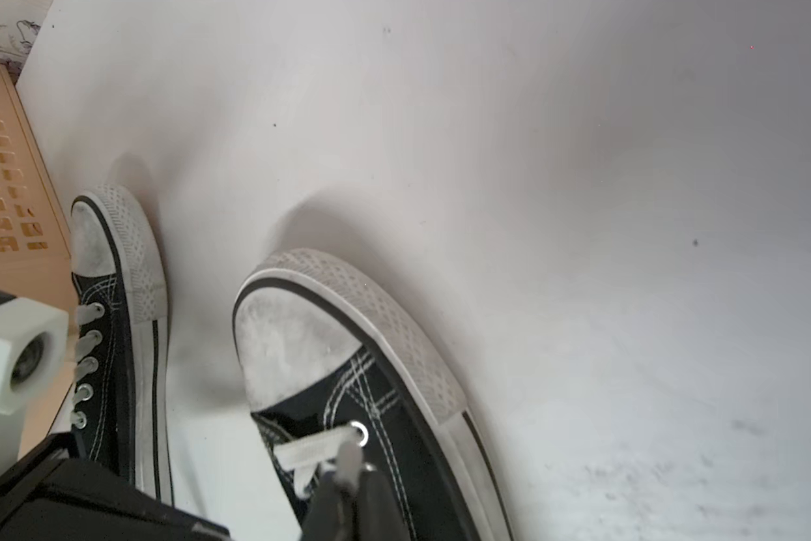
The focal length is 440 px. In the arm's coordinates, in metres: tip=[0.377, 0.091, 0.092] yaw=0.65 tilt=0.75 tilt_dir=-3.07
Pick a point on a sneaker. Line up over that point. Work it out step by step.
Sneaker: pixel (342, 365)
Spot straight below the gripper: (488, 376)
Gap right in the picture ≈ -0.043 m
Gap up in the picture ≈ 0.003 m
Picture right, in the arm's axes = (cos(yaw), sin(yaw)) = (cos(0.65), sin(0.65)) = (0.796, 0.605)
Picture up, in the arm's axes = (-sin(yaw), cos(yaw)) = (-0.605, 0.796)
Move = gap right × picture right + gap up × picture up = -0.043 × (0.796, 0.605) + 0.003 × (-0.605, 0.796) = (-0.036, -0.024) m
Target = tip + move = (0.377, 0.091) + (-0.036, -0.024) = (0.341, 0.067) m
Distance to move = √((-0.036)² + (-0.024)²) = 0.043 m
Lined up before the move (within 0.02 m)? 0.043 ≥ 0.02, so no
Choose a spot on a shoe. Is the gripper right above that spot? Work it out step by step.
Shoe: pixel (116, 261)
Spot straight below the gripper: (488, 376)
Gap right in the picture ≈ -0.225 m
Gap up in the picture ≈ 0.024 m
Picture right, in the arm's axes = (cos(yaw), sin(yaw)) = (cos(0.65), sin(0.65)) = (0.796, 0.605)
Picture up, in the arm's axes = (-sin(yaw), cos(yaw)) = (-0.605, 0.796)
Move = gap right × picture right + gap up × picture up = -0.225 × (0.796, 0.605) + 0.024 × (-0.605, 0.796) = (-0.194, -0.117) m
Target = tip + move = (0.377, 0.091) + (-0.194, -0.117) = (0.183, -0.026) m
Distance to move = √((-0.194)² + (-0.117)²) = 0.227 m
Lined up (within 0.02 m)? 0.227 ≥ 0.02, so no
